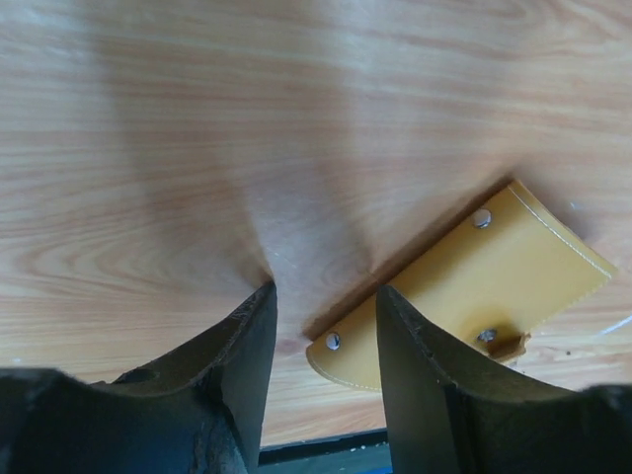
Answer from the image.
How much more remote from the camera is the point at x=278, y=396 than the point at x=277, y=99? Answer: 11.3 cm
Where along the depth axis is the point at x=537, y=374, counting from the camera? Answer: 27.9 cm
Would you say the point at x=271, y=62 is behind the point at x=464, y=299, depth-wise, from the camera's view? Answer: Nope
